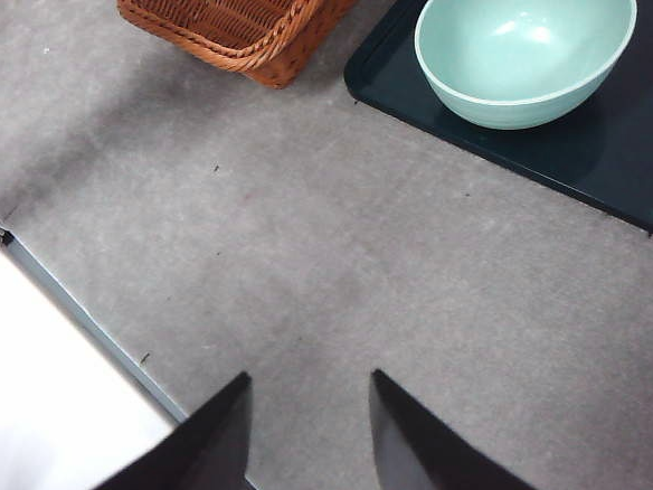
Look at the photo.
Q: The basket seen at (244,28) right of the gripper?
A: no
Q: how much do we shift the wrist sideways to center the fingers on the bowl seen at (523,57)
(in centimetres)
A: 14.6 to the right
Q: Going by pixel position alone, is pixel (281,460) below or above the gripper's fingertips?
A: below
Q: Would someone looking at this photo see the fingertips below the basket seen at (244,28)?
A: yes
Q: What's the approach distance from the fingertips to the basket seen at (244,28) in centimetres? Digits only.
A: 39.0
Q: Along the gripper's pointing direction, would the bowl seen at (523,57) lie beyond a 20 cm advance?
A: yes
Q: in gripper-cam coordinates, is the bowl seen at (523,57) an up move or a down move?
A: up
